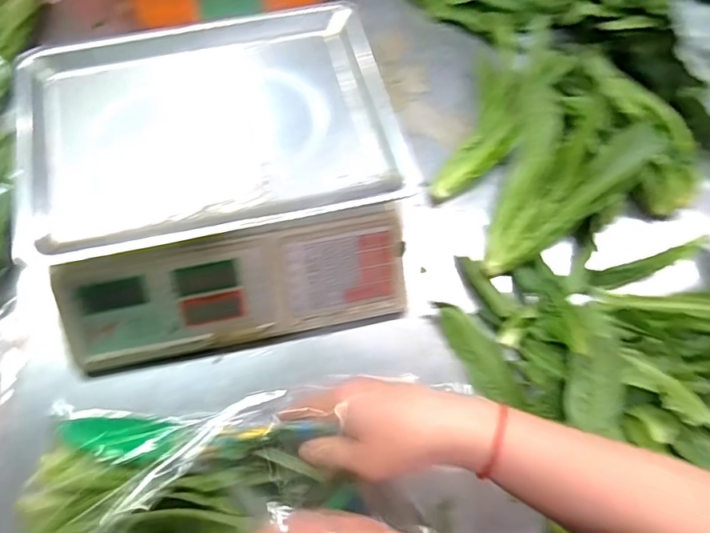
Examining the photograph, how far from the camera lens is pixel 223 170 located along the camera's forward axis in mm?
463

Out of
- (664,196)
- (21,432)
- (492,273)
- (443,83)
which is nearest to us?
(21,432)

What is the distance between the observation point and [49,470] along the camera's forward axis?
345 millimetres

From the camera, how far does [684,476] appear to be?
301 mm

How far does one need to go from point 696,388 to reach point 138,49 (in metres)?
0.622

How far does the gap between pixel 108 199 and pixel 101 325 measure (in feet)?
0.372

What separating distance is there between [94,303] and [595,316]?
0.466 meters

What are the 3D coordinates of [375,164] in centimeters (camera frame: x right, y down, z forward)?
(1.5, -9.1, 46.3)

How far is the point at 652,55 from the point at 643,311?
322mm

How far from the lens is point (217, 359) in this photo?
47.5 centimetres

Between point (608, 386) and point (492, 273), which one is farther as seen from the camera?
point (492, 273)

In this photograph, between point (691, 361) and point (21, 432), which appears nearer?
point (21, 432)

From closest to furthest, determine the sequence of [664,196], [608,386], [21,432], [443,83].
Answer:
[21,432] < [608,386] < [664,196] < [443,83]

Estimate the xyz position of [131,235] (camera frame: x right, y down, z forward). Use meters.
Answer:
(-0.192, -0.027, 0.409)

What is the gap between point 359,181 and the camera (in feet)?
1.500

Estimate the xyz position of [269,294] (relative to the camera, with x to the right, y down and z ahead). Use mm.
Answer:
(-82, 26, 462)

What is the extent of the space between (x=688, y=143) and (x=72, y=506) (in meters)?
0.678

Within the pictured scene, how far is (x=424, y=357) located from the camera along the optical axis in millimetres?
499

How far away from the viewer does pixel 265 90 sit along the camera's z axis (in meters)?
0.505

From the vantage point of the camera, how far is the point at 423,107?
2.121 ft

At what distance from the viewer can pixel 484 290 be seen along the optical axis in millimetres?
534

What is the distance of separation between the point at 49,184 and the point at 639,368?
55.0 centimetres

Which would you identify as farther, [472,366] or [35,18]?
[35,18]
